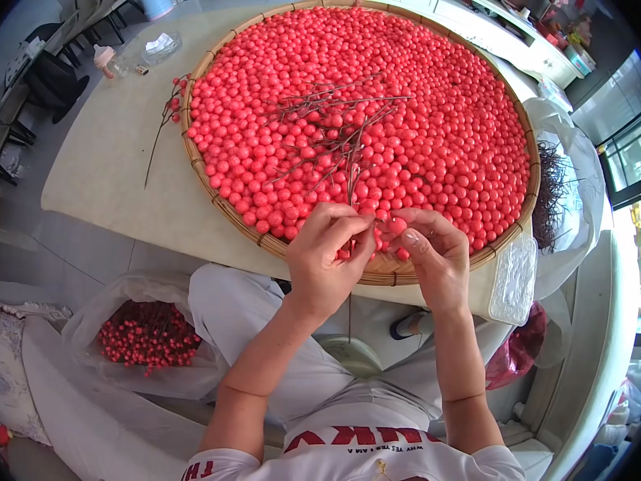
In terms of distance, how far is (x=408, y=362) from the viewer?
526mm

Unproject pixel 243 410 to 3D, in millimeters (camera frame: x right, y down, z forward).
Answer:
(-95, 215, 245)

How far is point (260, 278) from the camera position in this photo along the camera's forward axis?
0.383 m

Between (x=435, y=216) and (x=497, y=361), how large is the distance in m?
0.709

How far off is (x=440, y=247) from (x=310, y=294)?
139 millimetres

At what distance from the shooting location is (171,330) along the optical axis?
0.634 m

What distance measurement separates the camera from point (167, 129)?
0.372 meters

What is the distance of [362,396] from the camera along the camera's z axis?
0.393 metres

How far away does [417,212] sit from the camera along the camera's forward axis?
0.215 metres

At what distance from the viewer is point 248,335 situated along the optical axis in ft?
1.151

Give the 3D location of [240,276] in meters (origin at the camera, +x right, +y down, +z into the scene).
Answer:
(-0.123, 0.055, 0.364)

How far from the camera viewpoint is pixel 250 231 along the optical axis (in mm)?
291

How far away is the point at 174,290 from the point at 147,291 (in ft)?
0.266

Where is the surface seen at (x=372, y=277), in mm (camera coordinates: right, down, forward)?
(62, 43, 288)

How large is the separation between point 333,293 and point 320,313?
0.087 ft

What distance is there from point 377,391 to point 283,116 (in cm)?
51.8

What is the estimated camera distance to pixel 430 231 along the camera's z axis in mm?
235

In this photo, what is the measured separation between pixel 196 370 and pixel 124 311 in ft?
1.114
